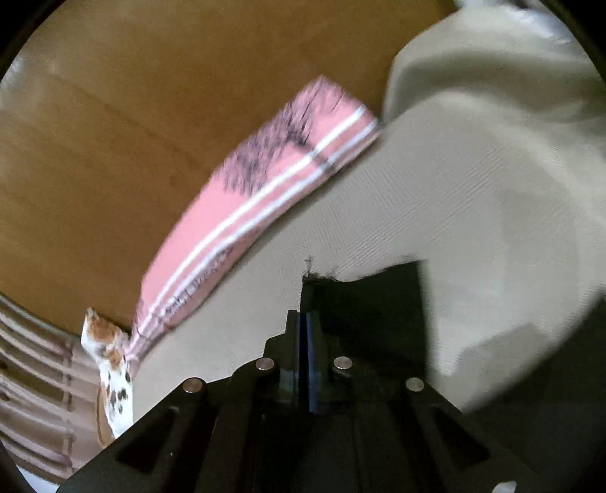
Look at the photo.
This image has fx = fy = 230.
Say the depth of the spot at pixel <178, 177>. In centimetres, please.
41.2 cm.

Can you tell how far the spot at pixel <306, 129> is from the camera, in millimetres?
259 mm.

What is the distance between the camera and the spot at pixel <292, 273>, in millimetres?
278 mm.

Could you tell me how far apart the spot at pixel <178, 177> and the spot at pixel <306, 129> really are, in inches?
11.7 in.

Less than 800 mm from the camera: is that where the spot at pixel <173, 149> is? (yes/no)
Yes.

